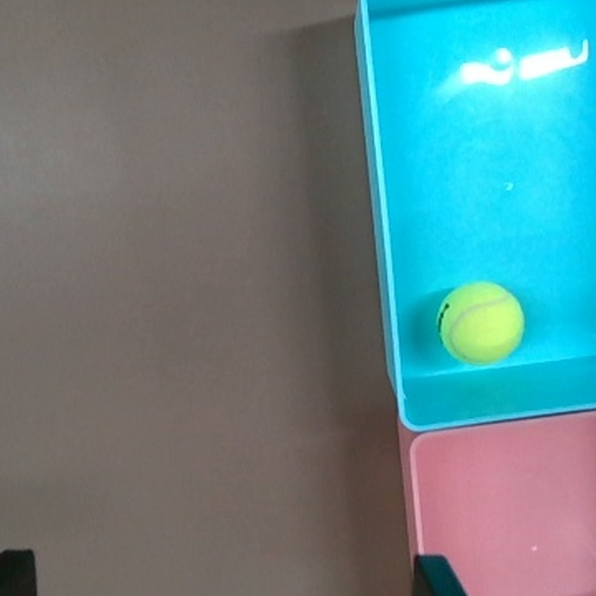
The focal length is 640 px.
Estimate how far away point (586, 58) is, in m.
0.499
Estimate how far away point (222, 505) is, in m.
0.571
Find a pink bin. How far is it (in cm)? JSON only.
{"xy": [586, 527], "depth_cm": 57.7}
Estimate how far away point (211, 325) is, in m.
0.539
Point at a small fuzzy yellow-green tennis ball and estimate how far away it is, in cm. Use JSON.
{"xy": [479, 317], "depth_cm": 47.7}
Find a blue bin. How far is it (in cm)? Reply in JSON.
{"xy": [550, 76], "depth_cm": 50.2}
